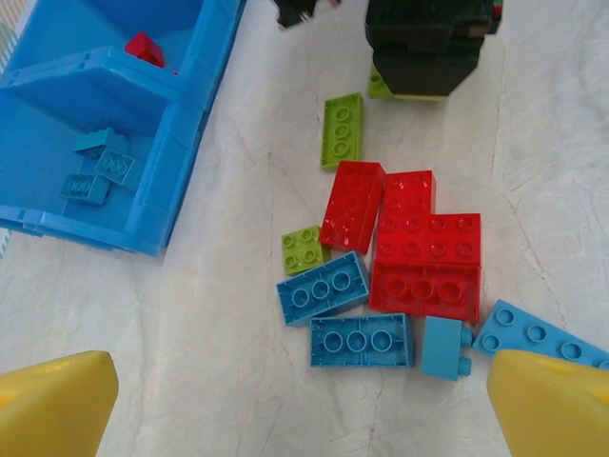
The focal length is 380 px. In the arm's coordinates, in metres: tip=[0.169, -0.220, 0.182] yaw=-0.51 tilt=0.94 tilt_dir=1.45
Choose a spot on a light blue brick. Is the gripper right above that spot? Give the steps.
Light blue brick: pixel (447, 335)
Spot straight below the gripper: (427, 375)
Error right in the image ≈ 0.020 m
Error up in the image ≈ 0.020 m
Image right, in the arm's axes = (cos(yaw), sin(yaw)) = (cos(-0.51), sin(-0.51)) = (0.873, -0.488)
Image up, in the arm's axes = (-sin(yaw), cos(yaw)) = (0.488, 0.873)
Move = error right × image right + error up × image up = 0.020 × (0.873, -0.488) + 0.020 × (0.488, 0.873) = (0.027, 0.008) m
New position = tip + move = (0.169, -0.220) + (0.027, 0.008) = (0.196, -0.212) m
Distance to move = √(0.027² + 0.008²) = 0.028 m
Lined up (within 0.02 m)? 0.028 ≥ 0.02, so no
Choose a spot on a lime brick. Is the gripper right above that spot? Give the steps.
Lime brick: pixel (305, 252)
Spot straight below the gripper: (427, 375)
Error right in the image ≈ -0.069 m
Error up in the image ≈ 0.084 m
Image right, in the arm's axes = (cos(yaw), sin(yaw)) = (cos(-0.51), sin(-0.51)) = (0.873, -0.488)
Image up, in the arm's axes = (-sin(yaw), cos(yaw)) = (0.488, 0.873)
Move = error right × image right + error up × image up = -0.069 × (0.873, -0.488) + 0.084 × (0.488, 0.873) = (-0.019, 0.107) m
New position = tip + move = (0.169, -0.220) + (-0.019, 0.107) = (0.150, -0.113) m
Distance to move = √((-0.019)² + 0.107²) = 0.109 m
Lined up (within 0.02 m)? 0.109 ≥ 0.02, so no
